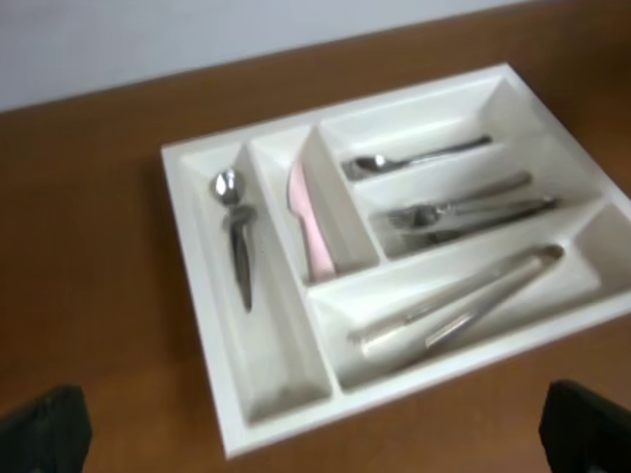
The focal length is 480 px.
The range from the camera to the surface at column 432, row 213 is 0.516 m.
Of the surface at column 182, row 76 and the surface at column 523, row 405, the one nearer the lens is the surface at column 523, row 405.
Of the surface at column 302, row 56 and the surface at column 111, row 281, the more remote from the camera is the surface at column 302, row 56.
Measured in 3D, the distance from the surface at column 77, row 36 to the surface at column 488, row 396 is 0.632 m.
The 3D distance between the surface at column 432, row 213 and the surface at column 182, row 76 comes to 0.410 m.
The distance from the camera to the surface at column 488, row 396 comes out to 0.414 m.
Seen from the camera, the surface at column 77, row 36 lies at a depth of 0.609 m.
